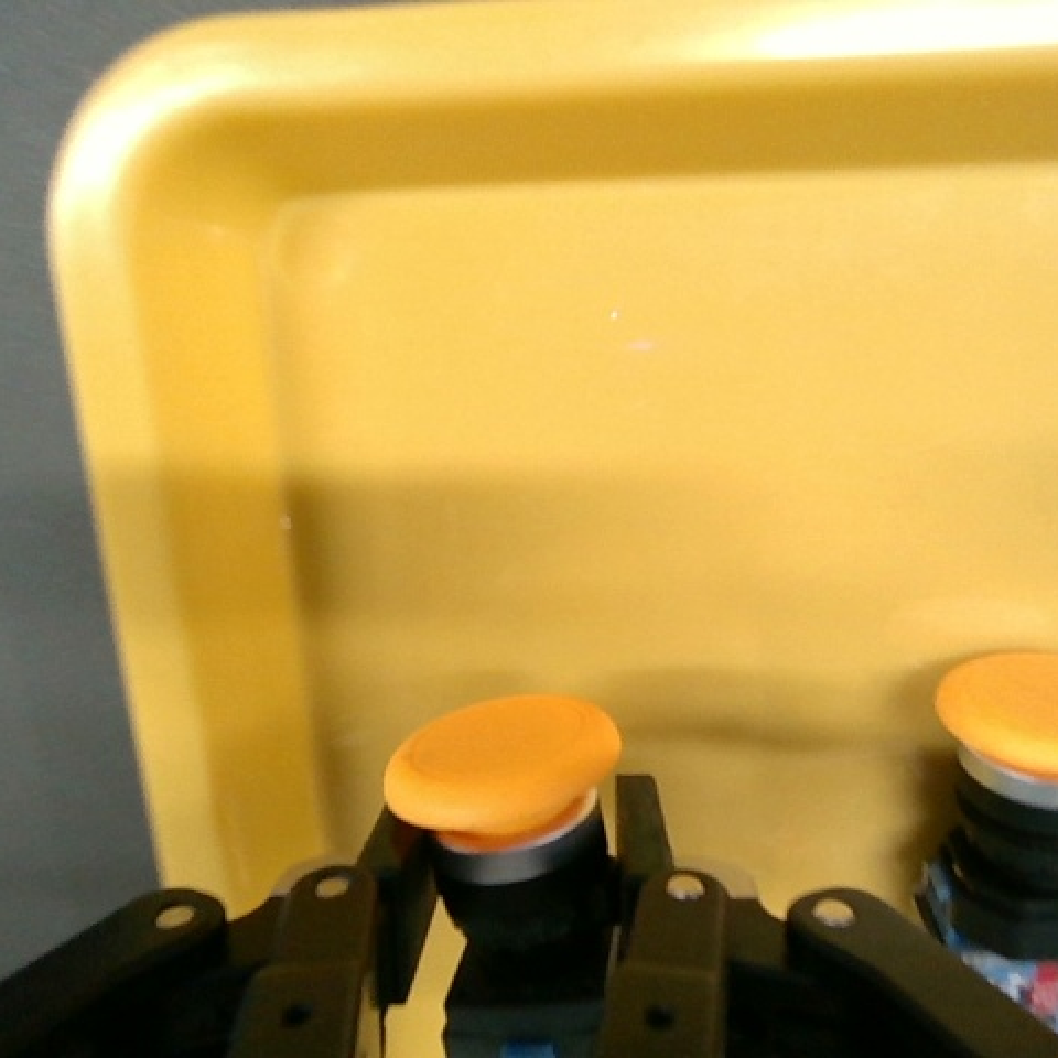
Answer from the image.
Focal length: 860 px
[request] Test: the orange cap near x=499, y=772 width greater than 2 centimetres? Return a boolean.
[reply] true
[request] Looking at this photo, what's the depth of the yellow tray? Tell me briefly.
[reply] About 17.0 centimetres from the camera.
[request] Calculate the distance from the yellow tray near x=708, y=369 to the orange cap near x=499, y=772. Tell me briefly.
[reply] 8.8 centimetres
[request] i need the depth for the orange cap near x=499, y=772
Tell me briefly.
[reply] 13.1 centimetres.
